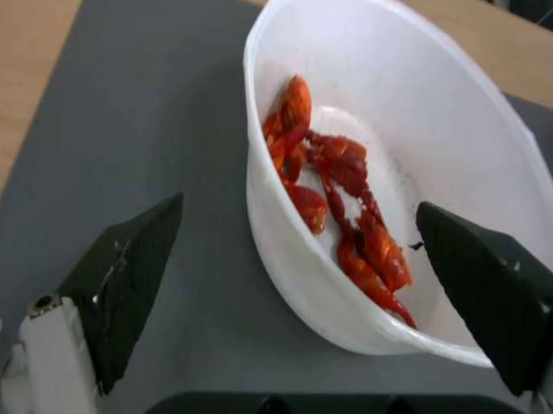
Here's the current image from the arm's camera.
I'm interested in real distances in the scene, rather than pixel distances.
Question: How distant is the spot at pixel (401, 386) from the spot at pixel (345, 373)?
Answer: About 5.1 cm

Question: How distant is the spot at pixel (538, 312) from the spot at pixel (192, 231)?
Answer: About 19.9 cm

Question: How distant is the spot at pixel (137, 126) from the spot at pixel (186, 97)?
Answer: About 5.2 cm

